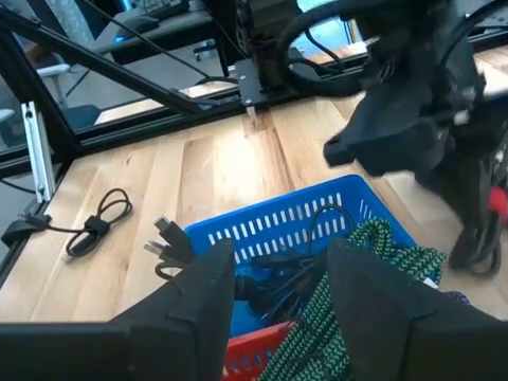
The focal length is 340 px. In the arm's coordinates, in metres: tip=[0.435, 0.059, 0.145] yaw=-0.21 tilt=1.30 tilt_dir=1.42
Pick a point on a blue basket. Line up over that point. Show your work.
Blue basket: pixel (267, 227)
Where the gripper would land: below the picture
Error right in the picture: about -0.025 m
Error up in the picture: about 0.139 m
Picture right, in the arm's axes = (cos(yaw), sin(yaw)) = (cos(-0.21), sin(-0.21)) = (0.978, -0.208)
Picture up, in the arm's axes = (-sin(yaw), cos(yaw)) = (0.208, 0.978)
Move = error right * picture right + error up * picture up = -0.025 * (0.978, -0.208) + 0.139 * (0.208, 0.978) = (0.004, 0.141) m
New position = tip + move = (0.435, 0.059) + (0.004, 0.141) = (0.439, 0.200) m
Distance to move = sqrt(0.004^2 + 0.141^2) = 0.141 m
Lined up already (within 0.02 m)? 0.141 >= 0.02, so no
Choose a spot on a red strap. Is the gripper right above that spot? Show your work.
Red strap: pixel (497, 205)
Where the gripper would land: below the picture
Error right in the picture: about 0.148 m
Error up in the picture: about 0.117 m
Picture right, in the arm's axes = (cos(yaw), sin(yaw)) = (cos(-0.21), sin(-0.21)) = (0.978, -0.208)
Picture up, in the arm's axes = (-sin(yaw), cos(yaw)) = (0.208, 0.978)
Move = error right * picture right + error up * picture up = 0.148 * (0.978, -0.208) + 0.117 * (0.208, 0.978) = (0.169, 0.084) m
New position = tip + move = (0.435, 0.059) + (0.169, 0.084) = (0.604, 0.143) m
Distance to move = sqrt(0.169^2 + 0.084^2) = 0.189 m
Lined up (within 0.02 m)? 0.189 >= 0.02, so no
